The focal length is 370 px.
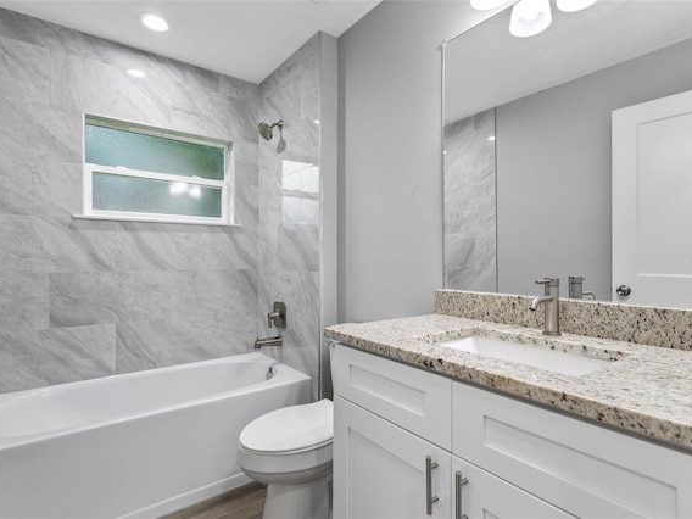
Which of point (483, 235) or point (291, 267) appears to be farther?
point (291, 267)

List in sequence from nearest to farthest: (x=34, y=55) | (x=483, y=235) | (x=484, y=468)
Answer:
(x=484, y=468)
(x=483, y=235)
(x=34, y=55)

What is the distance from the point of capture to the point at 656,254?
1.06 metres

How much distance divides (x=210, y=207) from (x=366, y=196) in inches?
52.1

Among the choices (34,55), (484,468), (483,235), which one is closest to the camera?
(484,468)

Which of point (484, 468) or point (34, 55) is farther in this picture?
point (34, 55)

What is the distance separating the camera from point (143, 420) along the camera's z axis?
1734mm

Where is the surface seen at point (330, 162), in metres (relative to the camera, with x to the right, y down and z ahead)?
(-0.09, -0.59, 2.27)

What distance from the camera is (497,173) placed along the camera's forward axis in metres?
1.46

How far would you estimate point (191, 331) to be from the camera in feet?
8.47

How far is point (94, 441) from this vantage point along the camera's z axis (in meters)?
1.62

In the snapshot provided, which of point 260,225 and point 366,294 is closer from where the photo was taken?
point 366,294

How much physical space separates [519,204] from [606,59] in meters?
0.50

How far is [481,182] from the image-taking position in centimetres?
151

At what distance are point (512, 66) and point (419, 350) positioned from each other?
1156mm

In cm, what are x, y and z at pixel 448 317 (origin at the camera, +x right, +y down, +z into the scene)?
(43, 24, 155)

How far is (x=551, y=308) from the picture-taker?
3.88 ft

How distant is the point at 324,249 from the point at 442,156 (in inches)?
35.7

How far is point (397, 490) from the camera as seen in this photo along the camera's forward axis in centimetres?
104

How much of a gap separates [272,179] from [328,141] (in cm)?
65

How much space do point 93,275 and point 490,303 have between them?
2.24m

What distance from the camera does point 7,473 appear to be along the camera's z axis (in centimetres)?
145

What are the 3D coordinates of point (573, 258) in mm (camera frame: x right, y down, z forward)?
(749, -2, 1232)
